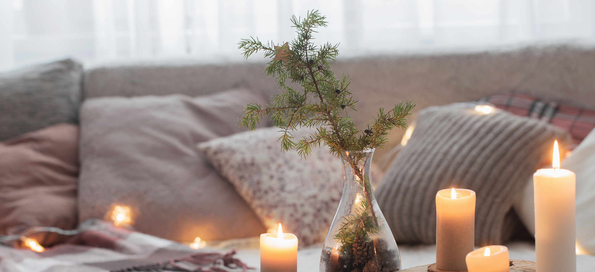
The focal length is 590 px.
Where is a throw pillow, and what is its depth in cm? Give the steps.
Location: (464, 166)
Edges: (382, 209), (553, 127)
Span in the image = sqrt((553 - 382)^2 + (209 - 127)^2) = 190 px
True span ≈ 39.3 cm
Depth = focal length * true span / span in the image = 590 * 39.3 / 190 = 122.0 cm
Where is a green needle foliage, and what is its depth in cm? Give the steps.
Location: (322, 112)
Edges: (291, 18), (377, 230)
Span in the image = sqrt((377 - 291)^2 + (230 - 18)^2) = 229 px
True span ≈ 30.9 cm
Depth = focal length * true span / span in the image = 590 * 30.9 / 229 = 79.6 cm
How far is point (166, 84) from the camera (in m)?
1.655
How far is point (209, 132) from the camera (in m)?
1.511
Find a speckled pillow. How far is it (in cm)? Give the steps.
Location: (280, 181)
Edges: (213, 139), (334, 214)
Span in the image = sqrt((334 - 213)^2 + (214 - 139)^2) = 142 px
True span ≈ 32.2 cm
Depth = focal length * true span / span in the image = 590 * 32.2 / 142 = 133.8 cm
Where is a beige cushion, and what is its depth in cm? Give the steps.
Location: (162, 165)
Edges: (80, 122), (264, 229)
Span in the image = sqrt((264 - 80)^2 + (229 - 122)^2) = 213 px
True span ≈ 50.6 cm
Depth = focal length * true span / span in the image = 590 * 50.6 / 213 = 140.2 cm
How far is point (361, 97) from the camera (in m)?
1.611
